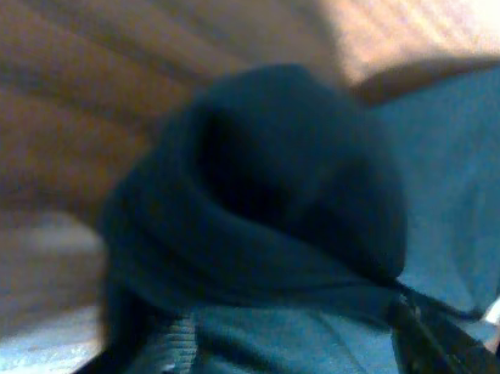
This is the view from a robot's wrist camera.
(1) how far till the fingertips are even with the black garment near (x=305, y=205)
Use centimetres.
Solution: 2.8 cm
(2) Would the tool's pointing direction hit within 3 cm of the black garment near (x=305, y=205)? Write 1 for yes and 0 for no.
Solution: 1
